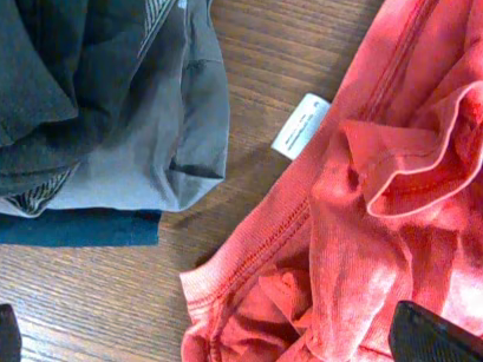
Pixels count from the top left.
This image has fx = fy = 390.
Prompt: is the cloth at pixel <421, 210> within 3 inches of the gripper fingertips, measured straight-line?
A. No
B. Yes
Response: A

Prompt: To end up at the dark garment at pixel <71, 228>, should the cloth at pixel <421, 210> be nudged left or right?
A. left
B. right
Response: A

